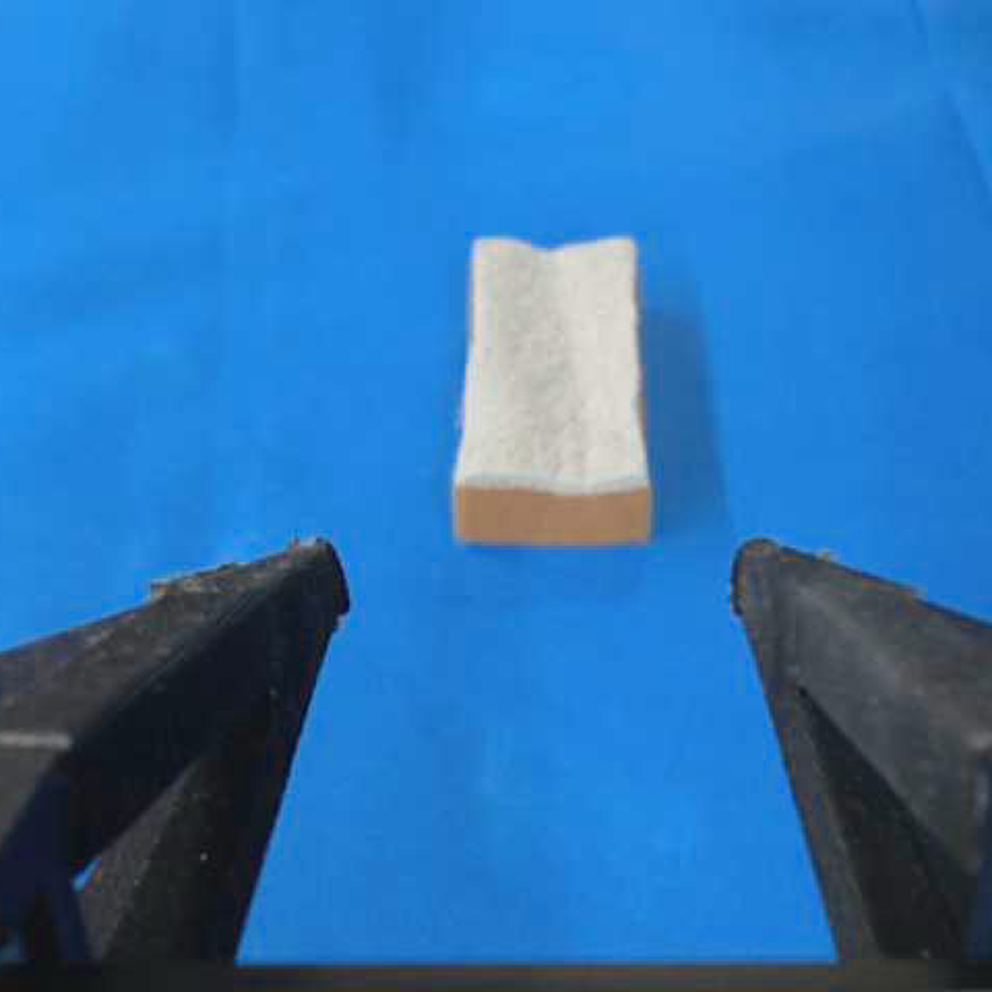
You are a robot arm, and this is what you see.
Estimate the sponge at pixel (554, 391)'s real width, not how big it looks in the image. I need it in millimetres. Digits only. 53
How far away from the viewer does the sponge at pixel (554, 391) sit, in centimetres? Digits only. 40.7
